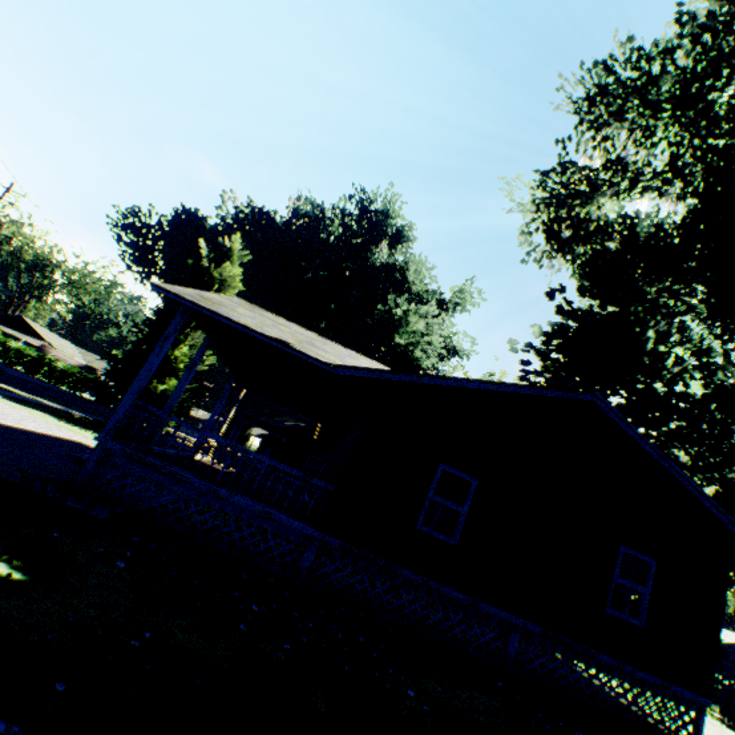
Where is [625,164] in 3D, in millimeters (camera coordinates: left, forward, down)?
(-9722, 15665, -7666)

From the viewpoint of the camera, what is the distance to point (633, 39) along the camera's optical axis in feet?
57.8

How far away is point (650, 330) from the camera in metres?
13.5

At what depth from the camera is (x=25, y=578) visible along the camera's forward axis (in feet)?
14.9

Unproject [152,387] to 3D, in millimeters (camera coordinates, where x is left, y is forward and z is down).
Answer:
(11891, 24038, 1113)

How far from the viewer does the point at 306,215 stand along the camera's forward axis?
55013 mm

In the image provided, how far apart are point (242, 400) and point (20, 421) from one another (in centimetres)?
1833

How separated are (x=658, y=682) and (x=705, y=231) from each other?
14.0 metres

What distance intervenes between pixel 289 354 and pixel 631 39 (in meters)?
20.2

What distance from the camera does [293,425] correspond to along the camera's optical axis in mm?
30965

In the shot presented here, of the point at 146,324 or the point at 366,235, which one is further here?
the point at 366,235

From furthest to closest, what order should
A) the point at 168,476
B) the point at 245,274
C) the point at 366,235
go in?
the point at 366,235 → the point at 245,274 → the point at 168,476

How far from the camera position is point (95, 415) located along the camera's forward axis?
99.0 feet

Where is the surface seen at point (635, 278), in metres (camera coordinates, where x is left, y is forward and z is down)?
(-10.57, 16.32, -3.50)

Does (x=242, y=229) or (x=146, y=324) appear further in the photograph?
(x=242, y=229)

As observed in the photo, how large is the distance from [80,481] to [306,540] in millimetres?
4787

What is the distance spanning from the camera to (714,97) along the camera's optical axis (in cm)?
1724

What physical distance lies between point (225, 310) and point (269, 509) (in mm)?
4841

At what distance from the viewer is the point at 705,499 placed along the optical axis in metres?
10.4

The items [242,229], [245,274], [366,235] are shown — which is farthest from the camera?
[366,235]

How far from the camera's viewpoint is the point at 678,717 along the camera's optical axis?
9592 mm

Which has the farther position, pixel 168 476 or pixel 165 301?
pixel 165 301

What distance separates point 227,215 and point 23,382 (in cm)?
3441
